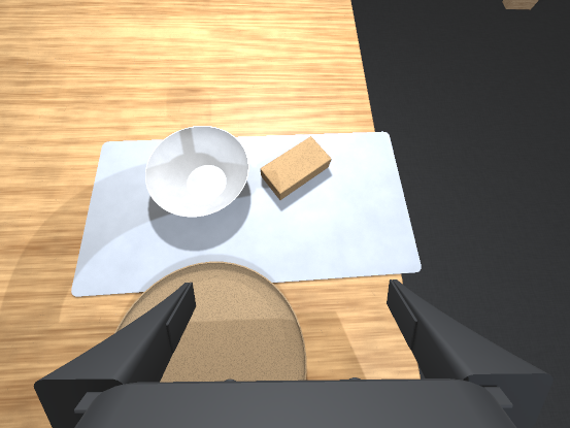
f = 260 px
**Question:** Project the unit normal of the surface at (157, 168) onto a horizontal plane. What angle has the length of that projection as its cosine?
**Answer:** 36 degrees

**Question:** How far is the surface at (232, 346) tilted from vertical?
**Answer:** 90 degrees

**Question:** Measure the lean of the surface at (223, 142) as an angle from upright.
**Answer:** 38 degrees

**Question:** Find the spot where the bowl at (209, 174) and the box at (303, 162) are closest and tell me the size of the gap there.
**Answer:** 2.3 cm

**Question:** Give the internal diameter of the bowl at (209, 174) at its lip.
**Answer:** 14.3 cm

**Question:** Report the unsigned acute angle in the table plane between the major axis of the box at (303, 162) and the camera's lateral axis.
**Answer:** 37 degrees

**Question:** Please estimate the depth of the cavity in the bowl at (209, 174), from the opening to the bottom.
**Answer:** 4.8 cm

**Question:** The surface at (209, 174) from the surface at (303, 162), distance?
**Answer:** 15.3 cm

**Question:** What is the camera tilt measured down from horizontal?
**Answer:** 72 degrees

